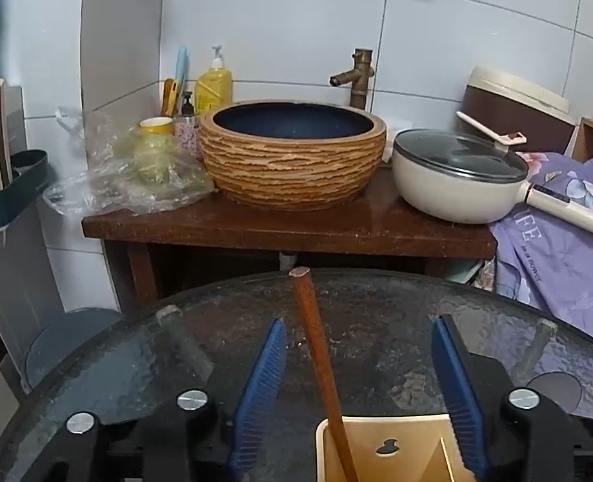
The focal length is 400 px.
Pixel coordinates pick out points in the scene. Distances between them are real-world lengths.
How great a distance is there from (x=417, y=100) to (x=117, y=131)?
2.513ft

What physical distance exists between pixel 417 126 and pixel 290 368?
33.13 inches

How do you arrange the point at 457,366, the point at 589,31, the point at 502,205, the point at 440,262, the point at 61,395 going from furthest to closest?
the point at 589,31, the point at 440,262, the point at 502,205, the point at 61,395, the point at 457,366

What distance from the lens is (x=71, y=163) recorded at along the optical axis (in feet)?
2.261

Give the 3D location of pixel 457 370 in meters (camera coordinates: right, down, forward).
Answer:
(0.042, 0.035, 0.096)

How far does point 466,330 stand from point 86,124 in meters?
0.733

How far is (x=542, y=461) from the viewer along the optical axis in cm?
5.6

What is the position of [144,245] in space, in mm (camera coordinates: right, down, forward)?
(-295, 11, 729)

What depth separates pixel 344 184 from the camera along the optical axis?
71.3cm

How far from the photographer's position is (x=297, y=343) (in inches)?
17.90

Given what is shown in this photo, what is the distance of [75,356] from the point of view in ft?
1.324

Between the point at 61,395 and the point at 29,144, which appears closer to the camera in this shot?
the point at 61,395

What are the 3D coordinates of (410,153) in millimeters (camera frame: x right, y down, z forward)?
(206, -161, 692)

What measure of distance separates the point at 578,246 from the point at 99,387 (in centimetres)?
80.7

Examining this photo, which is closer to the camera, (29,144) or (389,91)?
(29,144)

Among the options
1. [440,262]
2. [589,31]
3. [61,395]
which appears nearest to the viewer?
[61,395]

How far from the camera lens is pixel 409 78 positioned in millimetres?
970

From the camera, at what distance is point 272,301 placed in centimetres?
51.9

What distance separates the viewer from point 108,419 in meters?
0.339

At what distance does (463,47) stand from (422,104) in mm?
203

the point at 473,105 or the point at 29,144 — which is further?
the point at 473,105

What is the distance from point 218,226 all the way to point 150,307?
22.7 cm

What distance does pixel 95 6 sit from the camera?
588mm
